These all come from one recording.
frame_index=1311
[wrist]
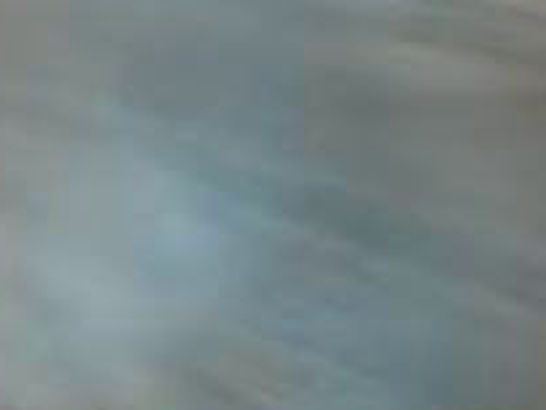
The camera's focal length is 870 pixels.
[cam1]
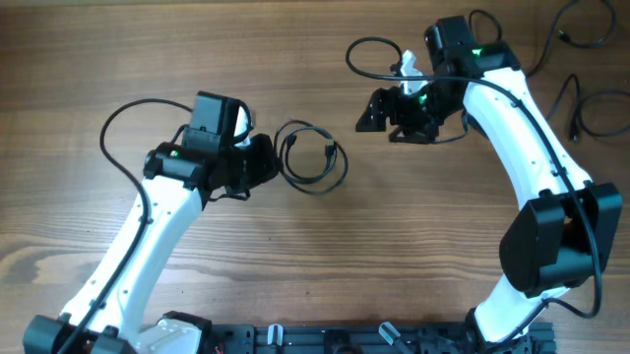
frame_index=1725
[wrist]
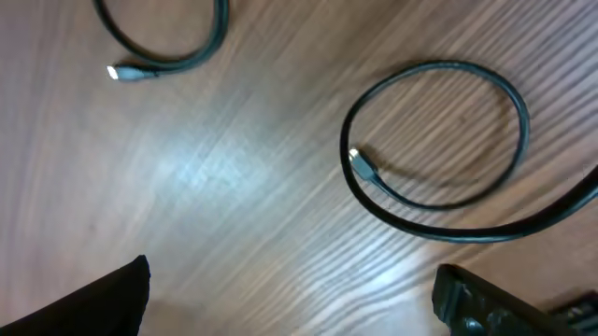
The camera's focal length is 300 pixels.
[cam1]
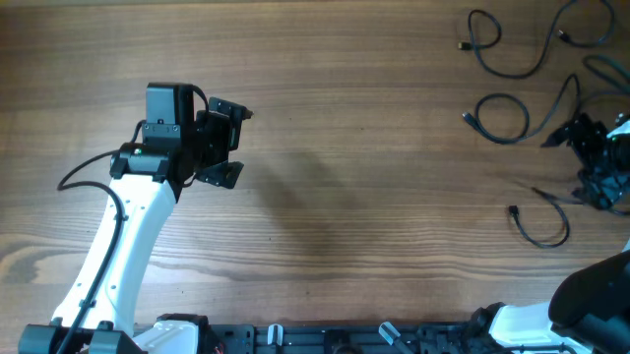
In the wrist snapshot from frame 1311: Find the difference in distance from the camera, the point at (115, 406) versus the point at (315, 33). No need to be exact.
That's about 0.12m.
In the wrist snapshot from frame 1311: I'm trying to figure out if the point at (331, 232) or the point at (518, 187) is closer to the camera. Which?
Pretty sure it's the point at (518, 187).
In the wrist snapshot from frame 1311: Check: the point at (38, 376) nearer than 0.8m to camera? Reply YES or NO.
YES
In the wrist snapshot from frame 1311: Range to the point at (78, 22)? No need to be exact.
About 0.30m from the camera.
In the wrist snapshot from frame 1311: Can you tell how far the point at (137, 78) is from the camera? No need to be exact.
0.29m, roughly.
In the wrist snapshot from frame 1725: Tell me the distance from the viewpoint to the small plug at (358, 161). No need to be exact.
The camera is 0.25m from the small plug at (358, 161).
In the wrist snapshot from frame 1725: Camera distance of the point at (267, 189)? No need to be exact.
About 0.28m from the camera.
